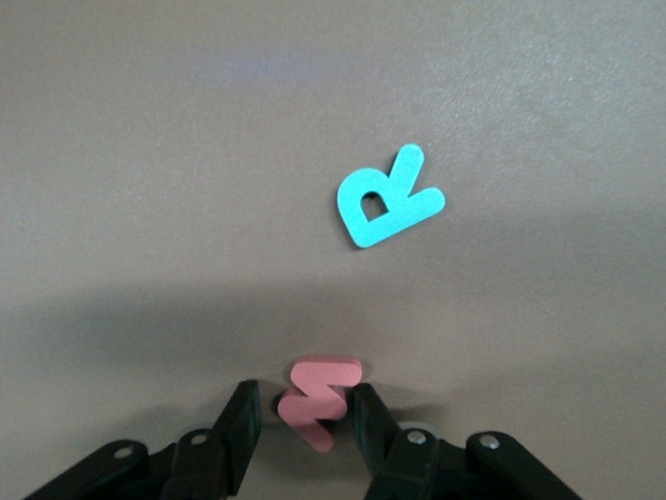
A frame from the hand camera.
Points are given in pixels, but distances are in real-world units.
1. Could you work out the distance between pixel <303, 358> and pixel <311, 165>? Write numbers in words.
seven centimetres
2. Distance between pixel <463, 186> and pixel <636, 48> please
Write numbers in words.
seven centimetres
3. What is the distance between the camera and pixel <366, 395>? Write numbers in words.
fourteen centimetres
